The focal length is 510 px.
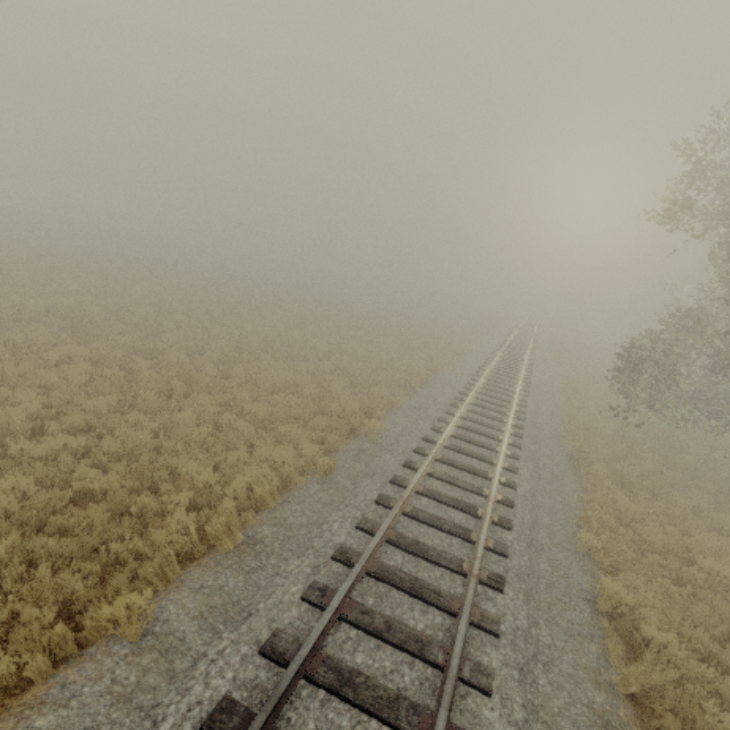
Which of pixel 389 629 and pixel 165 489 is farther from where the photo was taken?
pixel 165 489

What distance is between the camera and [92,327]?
17.3 metres

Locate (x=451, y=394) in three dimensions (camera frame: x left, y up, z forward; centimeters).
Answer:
(-320, -109, 1955)

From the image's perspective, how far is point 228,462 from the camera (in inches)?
409

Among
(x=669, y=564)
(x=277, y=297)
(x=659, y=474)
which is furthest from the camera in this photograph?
(x=277, y=297)

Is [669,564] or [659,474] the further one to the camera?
[659,474]

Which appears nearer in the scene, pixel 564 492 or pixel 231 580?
pixel 231 580

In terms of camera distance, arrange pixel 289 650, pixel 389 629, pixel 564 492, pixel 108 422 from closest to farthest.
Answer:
pixel 289 650 → pixel 389 629 → pixel 108 422 → pixel 564 492

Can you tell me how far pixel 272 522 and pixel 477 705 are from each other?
4.03 meters

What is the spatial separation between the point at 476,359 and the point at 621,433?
29.9 feet

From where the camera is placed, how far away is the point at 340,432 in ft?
44.9

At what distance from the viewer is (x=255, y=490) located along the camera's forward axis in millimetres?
9310

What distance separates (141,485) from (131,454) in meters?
0.99

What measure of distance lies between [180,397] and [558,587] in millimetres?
9915

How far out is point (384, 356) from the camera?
24432 millimetres

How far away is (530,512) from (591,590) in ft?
7.02

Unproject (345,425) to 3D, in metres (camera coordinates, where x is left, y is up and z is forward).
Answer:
(0.57, -1.62, 13.61)

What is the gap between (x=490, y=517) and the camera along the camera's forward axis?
9.95 meters

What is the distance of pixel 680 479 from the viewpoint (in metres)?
17.3
